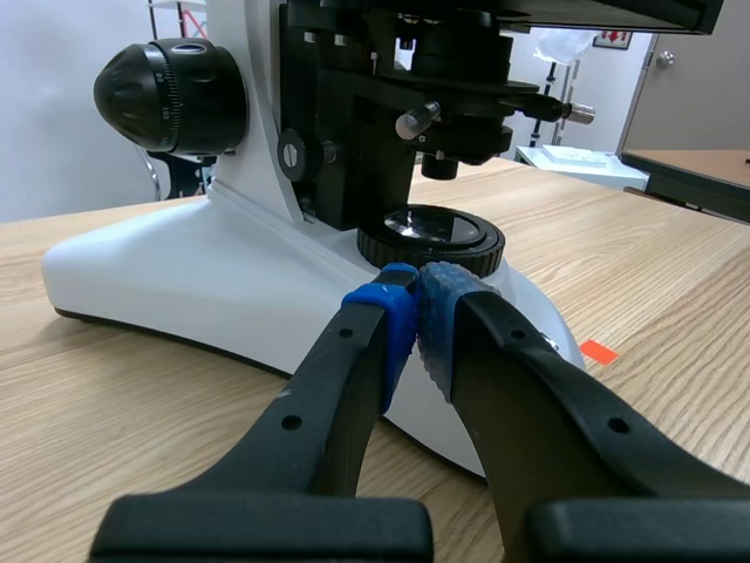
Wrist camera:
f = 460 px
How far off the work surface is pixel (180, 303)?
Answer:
36 mm
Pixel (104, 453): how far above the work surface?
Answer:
0 mm
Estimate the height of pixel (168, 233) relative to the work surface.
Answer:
58 mm
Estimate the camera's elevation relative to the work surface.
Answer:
155 mm
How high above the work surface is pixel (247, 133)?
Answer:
110 mm
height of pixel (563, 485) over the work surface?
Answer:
98 mm
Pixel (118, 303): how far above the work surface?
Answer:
27 mm
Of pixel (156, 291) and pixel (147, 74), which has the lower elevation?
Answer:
pixel (156, 291)
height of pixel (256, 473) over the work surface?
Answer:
105 mm
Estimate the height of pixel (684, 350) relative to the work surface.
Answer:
0 mm
